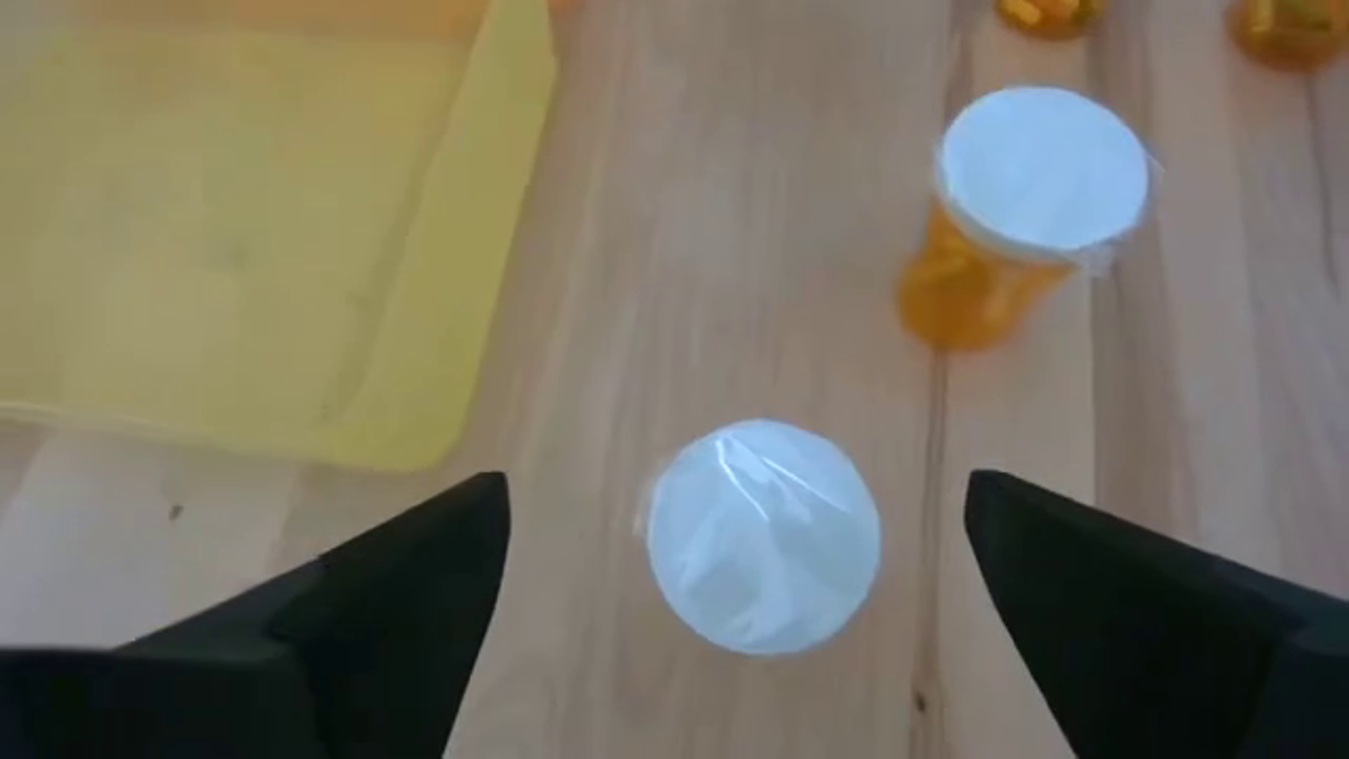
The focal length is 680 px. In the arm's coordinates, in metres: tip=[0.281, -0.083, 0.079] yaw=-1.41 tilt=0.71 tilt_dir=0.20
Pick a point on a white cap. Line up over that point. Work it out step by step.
White cap: at (1042, 159)
Spot straight below the gripper: (738, 525)
Offset right in the picture ≈ 0.071 m
Offset up in the picture ≈ 0.081 m
Picture right, in the arm's axes = (cos(yaw), sin(yaw)) = (cos(-1.41), sin(-1.41)) = (0.160, -0.987)
Picture up, in the arm's axes = (-sin(yaw), cos(yaw)) = (0.987, 0.160)
Move = offset right * picture right + offset up * picture up = 0.071 * (0.160, -0.987) + 0.081 * (0.987, 0.160) = (0.091, -0.057) m
New position = tip + move = (0.281, -0.083) + (0.091, -0.057) = (0.372, -0.140) m
Length of the move = sqrt(0.091^2 + (-0.057)^2) = 0.107 m
Lined up before the move (within 0.02 m)? 0.107 >= 0.02, so no
